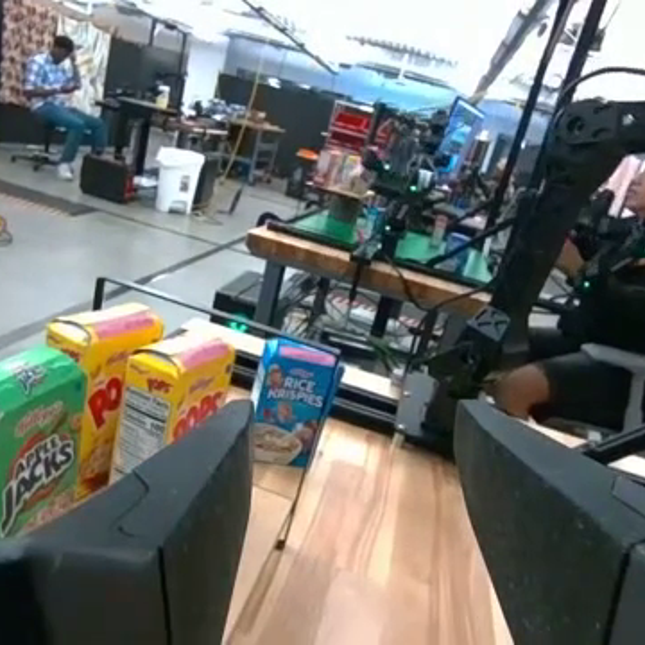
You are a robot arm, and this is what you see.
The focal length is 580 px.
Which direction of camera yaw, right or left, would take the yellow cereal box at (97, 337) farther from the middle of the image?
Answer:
right
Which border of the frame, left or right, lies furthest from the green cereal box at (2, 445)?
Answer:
right
